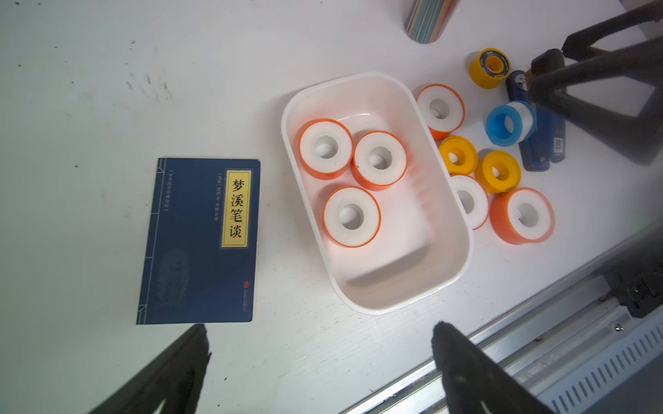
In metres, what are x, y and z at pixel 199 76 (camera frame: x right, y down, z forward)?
(-0.184, -0.171, 0.331)

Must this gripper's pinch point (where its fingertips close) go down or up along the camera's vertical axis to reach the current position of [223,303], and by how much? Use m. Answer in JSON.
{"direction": "down", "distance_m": 0.055}

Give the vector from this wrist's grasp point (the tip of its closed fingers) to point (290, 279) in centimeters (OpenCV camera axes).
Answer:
(-4.7, 3.7, 19.1)

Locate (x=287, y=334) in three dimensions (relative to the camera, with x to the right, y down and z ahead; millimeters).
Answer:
(-48, 144, 274)

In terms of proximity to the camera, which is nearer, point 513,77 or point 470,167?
point 470,167

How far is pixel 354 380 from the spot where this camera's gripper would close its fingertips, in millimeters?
228

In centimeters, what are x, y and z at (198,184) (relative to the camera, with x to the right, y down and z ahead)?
(-16.3, -2.3, 29.1)

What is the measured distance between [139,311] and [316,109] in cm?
29.9

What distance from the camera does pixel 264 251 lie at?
0.955 feet

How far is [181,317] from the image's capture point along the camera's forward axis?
0.259 m

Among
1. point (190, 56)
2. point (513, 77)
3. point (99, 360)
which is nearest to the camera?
point (99, 360)

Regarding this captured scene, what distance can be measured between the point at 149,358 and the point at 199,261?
0.360 ft

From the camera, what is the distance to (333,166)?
293 mm

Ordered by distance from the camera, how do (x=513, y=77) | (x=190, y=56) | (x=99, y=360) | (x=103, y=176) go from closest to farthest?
(x=99, y=360)
(x=103, y=176)
(x=190, y=56)
(x=513, y=77)

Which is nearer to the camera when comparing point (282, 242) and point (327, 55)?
point (282, 242)

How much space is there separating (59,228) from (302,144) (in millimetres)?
305

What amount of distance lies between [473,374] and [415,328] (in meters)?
0.246

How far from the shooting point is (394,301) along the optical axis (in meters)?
0.232

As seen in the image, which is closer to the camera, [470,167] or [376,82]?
[376,82]

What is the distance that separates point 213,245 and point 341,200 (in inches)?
6.34

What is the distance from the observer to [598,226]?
0.339m

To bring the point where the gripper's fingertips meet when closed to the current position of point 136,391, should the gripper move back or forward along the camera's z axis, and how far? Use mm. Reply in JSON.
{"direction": "back", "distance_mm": 32}

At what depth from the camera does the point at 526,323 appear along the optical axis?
0.302 metres

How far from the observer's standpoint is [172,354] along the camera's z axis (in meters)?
0.076

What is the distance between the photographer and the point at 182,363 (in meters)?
0.078

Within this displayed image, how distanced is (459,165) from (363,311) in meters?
0.230

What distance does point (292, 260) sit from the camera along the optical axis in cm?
29.1
